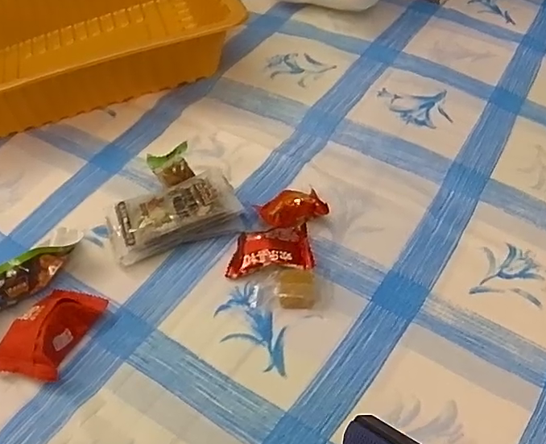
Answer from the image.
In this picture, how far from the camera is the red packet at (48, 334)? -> 32 centimetres.
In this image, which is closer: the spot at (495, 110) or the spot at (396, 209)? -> The spot at (396, 209).
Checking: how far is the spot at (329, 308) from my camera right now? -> 35 centimetres.
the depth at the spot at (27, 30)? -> 58 centimetres.
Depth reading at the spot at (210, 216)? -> 38 centimetres.
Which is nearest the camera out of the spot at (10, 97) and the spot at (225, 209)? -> The spot at (225, 209).
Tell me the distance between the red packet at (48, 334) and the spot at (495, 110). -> 38 centimetres.
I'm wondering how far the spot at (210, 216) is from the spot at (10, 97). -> 20 centimetres.
